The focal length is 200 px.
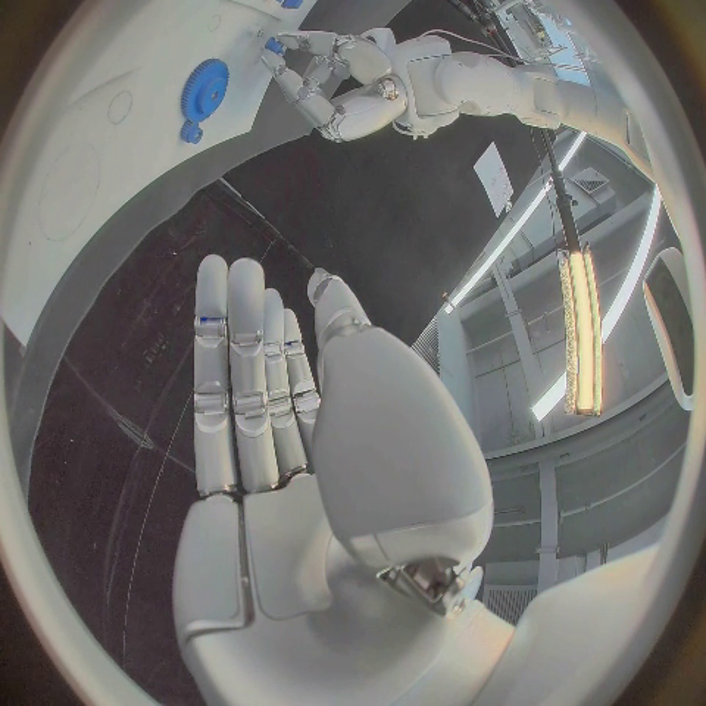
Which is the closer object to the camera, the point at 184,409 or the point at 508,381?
the point at 184,409

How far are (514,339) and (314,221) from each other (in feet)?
9.457

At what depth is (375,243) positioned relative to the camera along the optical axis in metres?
0.856

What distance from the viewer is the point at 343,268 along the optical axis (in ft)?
2.960

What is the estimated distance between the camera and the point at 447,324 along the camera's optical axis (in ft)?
7.691

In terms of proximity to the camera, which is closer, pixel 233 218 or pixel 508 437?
pixel 233 218

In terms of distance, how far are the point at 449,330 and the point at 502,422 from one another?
1256 millimetres

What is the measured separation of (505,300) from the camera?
2.167 metres

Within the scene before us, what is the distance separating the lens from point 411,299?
1.022 meters

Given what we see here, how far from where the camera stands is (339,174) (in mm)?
688

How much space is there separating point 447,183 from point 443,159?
9.4 centimetres

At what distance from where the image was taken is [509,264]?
2477mm

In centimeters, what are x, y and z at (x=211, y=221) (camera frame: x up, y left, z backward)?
(42.5, 54.7, -62.6)

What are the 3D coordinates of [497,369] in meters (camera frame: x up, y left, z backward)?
(-0.198, -2.155, -2.340)

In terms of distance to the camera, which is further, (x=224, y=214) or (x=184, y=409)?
(x=224, y=214)

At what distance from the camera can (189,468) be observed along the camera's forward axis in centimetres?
49.3

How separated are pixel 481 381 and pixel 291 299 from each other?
2.848 meters

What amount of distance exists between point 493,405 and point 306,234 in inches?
111.59

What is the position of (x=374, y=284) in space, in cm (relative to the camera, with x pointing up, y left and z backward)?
(27.0, -13.9, -95.7)

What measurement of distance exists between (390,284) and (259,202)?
689mm

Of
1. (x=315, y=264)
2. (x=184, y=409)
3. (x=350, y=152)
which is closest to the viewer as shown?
(x=184, y=409)

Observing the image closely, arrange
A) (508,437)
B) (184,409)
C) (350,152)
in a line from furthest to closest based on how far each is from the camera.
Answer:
(508,437)
(350,152)
(184,409)

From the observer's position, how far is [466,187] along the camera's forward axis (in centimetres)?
75.1
